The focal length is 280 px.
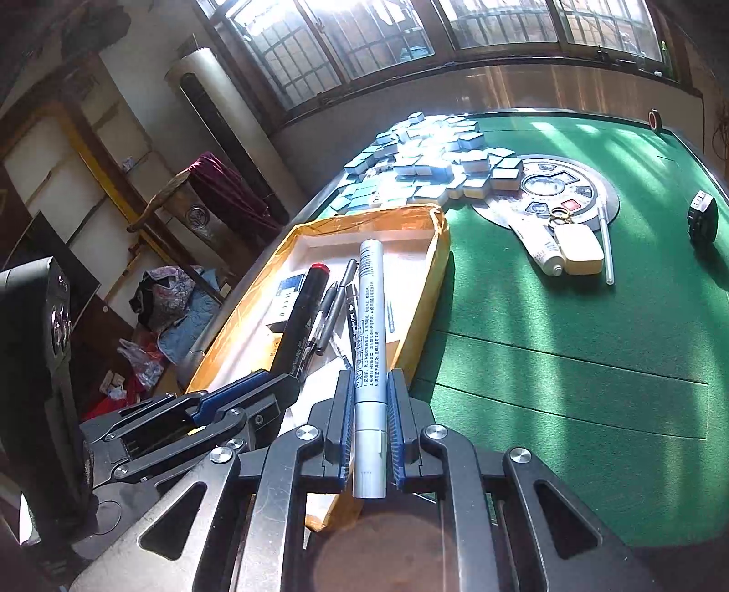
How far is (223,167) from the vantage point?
3.156 feet

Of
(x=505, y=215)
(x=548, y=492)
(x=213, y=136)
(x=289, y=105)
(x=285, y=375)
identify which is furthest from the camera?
(x=289, y=105)

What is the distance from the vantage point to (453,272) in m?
0.287

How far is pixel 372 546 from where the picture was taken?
5.69 inches

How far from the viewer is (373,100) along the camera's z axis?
1.279 metres

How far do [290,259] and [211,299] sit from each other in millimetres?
1239

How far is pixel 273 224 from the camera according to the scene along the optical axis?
1175 millimetres

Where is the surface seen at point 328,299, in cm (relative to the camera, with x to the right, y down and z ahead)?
(-3.8, -0.9, 28.7)

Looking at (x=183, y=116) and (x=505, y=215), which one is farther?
(x=183, y=116)

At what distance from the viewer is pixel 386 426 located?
104mm

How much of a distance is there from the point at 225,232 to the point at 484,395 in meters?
1.108

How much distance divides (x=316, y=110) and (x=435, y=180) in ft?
5.145

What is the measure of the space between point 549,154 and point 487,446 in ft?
1.548

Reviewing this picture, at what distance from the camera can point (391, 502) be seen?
0.538 ft

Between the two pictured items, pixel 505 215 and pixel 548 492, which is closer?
pixel 548 492

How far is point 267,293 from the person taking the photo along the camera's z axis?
353 mm

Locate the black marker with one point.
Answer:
[301,319]

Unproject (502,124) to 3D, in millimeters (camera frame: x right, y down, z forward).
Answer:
(327, -438, 503)

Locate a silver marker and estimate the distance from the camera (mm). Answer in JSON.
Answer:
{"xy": [370, 310], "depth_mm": 132}
